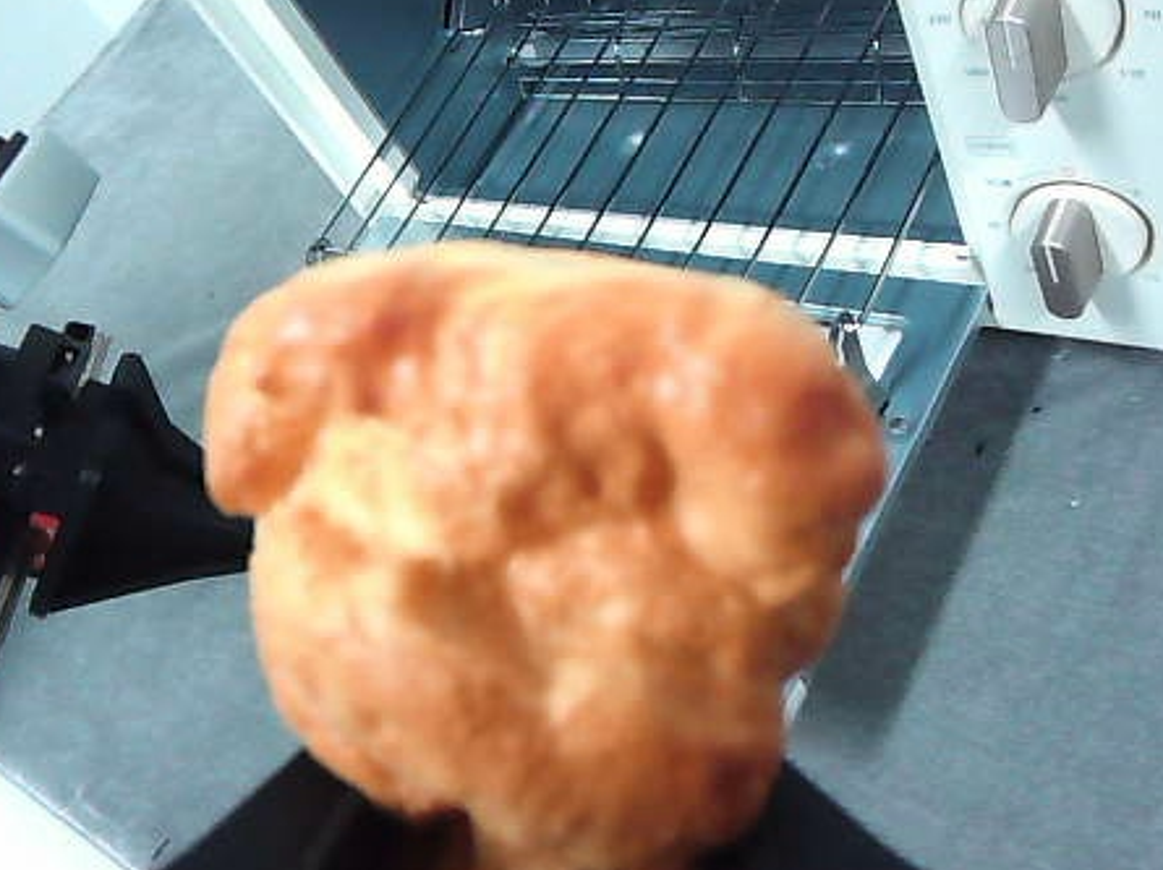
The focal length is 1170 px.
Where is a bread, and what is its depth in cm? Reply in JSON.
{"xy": [550, 547], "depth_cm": 7.9}
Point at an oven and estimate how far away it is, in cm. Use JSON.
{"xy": [793, 90], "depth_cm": 51.6}
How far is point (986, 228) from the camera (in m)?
0.35
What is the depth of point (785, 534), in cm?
7.8
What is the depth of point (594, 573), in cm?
7.8
